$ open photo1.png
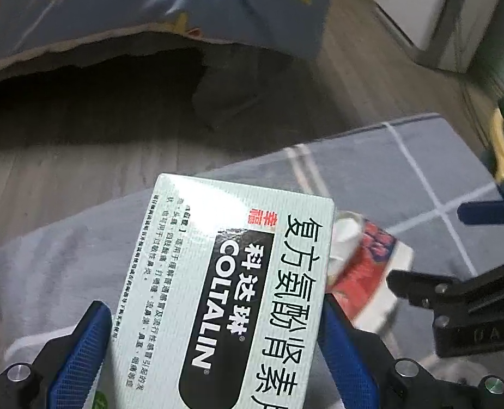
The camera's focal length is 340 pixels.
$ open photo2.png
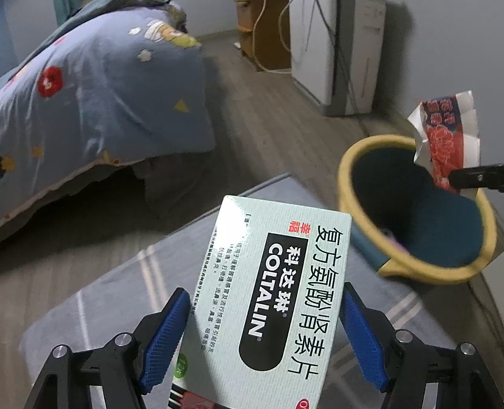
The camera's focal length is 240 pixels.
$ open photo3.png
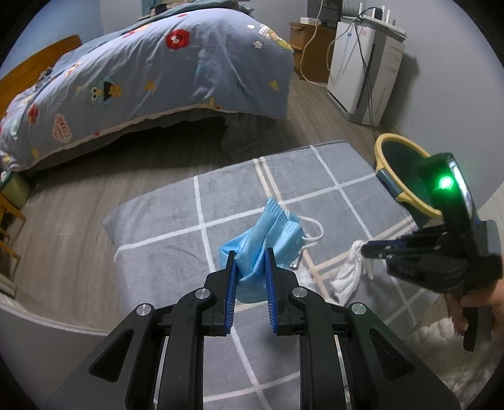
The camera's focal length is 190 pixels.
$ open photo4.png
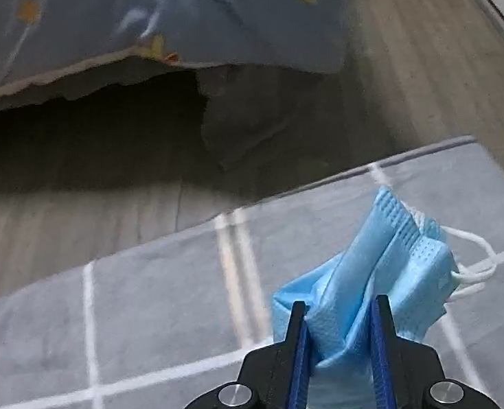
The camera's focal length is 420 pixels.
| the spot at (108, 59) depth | 56.5 centimetres |
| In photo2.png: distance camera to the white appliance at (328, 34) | 63.7 centimetres |
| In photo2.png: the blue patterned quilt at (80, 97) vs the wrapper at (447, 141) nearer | the wrapper |
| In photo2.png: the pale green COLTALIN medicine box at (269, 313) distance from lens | 9.6 centimetres |
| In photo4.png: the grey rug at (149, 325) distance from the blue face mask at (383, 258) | 21.2 centimetres |
